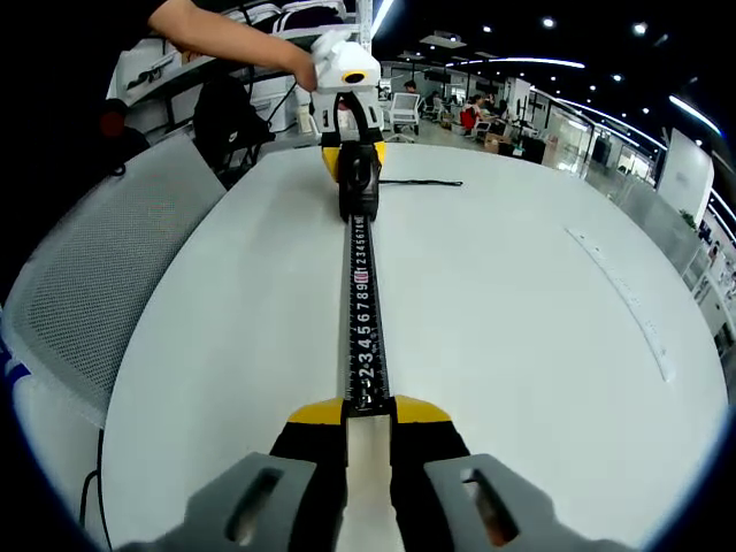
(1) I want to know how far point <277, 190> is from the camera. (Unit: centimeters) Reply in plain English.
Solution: About 36.4 cm from the camera.
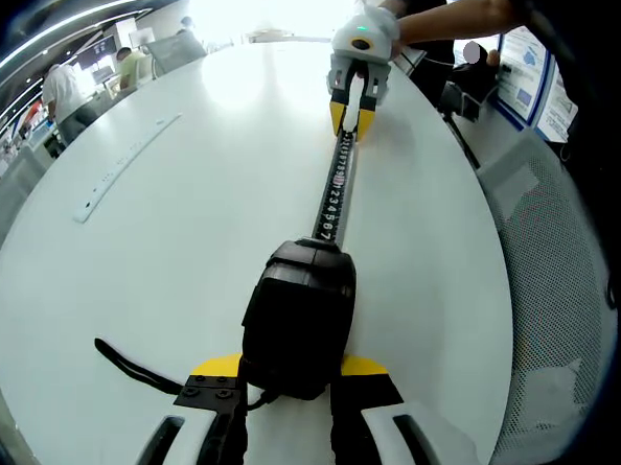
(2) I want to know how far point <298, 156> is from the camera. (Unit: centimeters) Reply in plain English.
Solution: About 27.2 cm from the camera.
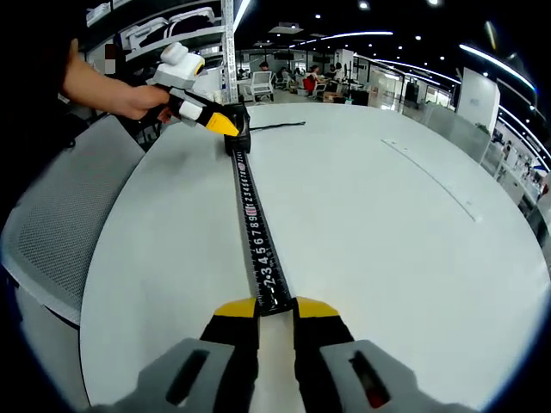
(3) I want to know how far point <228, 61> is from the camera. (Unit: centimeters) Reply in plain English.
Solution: About 77.6 cm from the camera.
